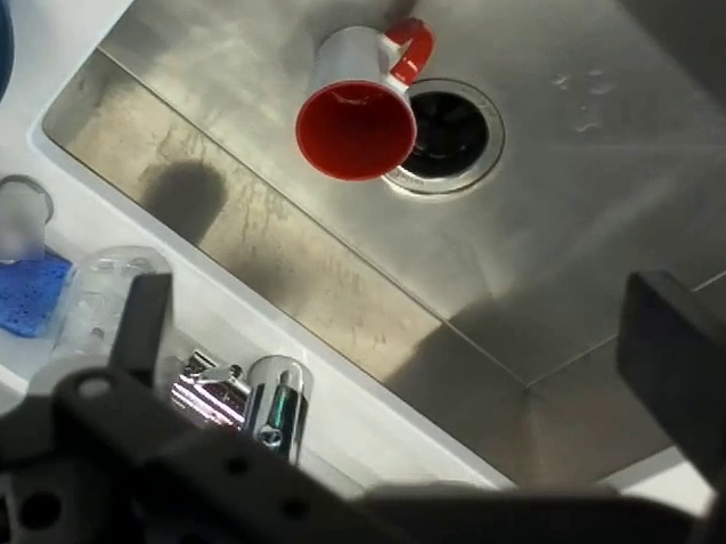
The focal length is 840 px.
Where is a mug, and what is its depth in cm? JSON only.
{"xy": [357, 119], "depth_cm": 69.9}
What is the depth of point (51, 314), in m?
0.616
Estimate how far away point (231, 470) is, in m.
0.091
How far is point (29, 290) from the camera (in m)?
0.610
